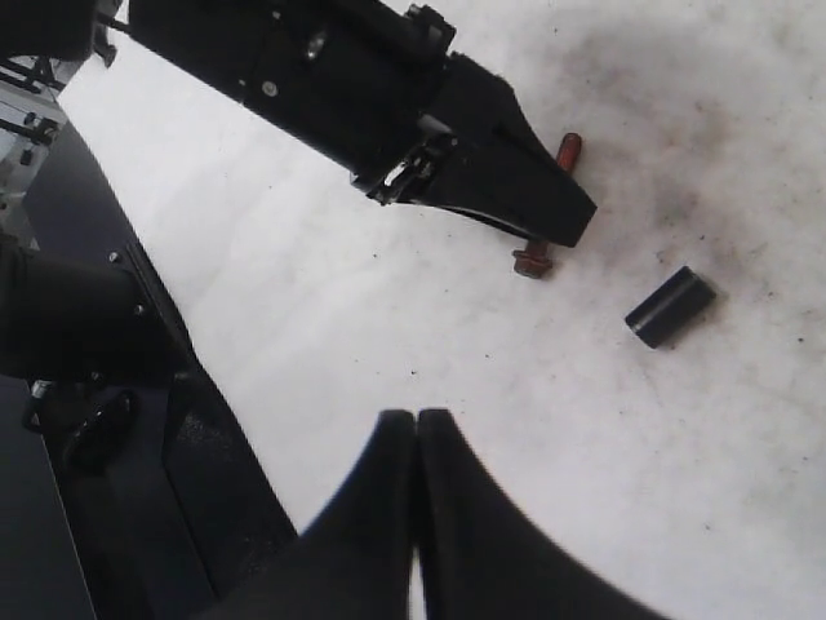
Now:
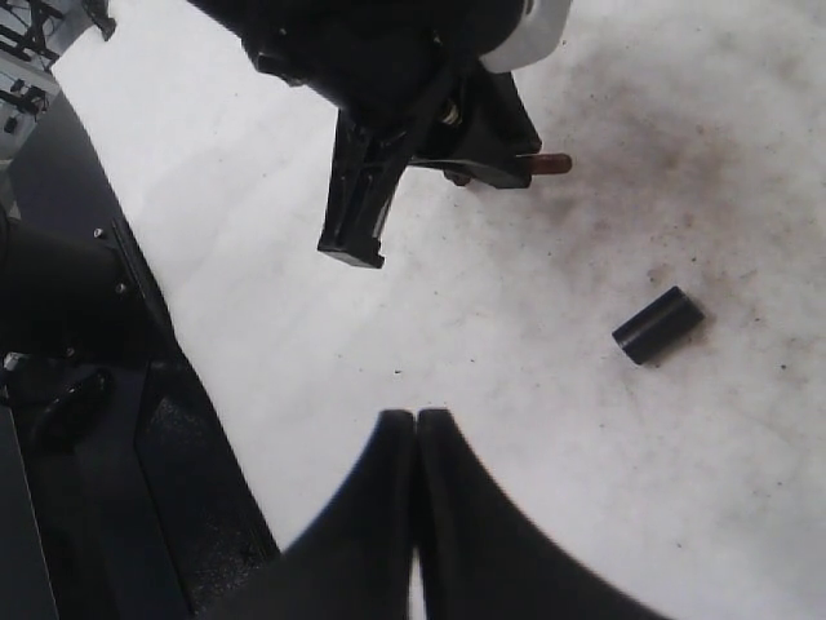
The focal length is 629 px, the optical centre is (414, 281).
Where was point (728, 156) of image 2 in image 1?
[729, 131]
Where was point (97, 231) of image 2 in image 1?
[112, 256]
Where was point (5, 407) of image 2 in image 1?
[37, 434]
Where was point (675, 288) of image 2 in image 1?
[685, 268]
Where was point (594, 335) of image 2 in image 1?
[607, 321]
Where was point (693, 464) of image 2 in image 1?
[716, 444]
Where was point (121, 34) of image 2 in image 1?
[122, 60]
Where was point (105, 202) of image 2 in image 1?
[118, 225]
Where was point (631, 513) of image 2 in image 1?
[657, 498]
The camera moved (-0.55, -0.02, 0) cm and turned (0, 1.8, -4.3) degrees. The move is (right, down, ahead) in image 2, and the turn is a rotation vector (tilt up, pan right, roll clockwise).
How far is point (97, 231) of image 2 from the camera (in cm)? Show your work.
Same point in image 1: (112, 256)
Lens distortion: small
With the camera's turn undone = (112, 256) rotated by (0, -1.8, 4.3) degrees = (90, 232)
Parallax in x = 90 − 97 = -7 px, too small to triangulate
Estimated depth ≈ 54.4 cm
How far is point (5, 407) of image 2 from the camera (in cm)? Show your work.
Same point in image 1: (37, 434)
Lens distortion: small
With the camera's turn undone = (37, 434) rotated by (0, -1.8, 4.3) degrees = (-1, 407)
Parallax in x = -1 − 5 = -6 px, too small to triangulate
Estimated depth ≈ 56.0 cm
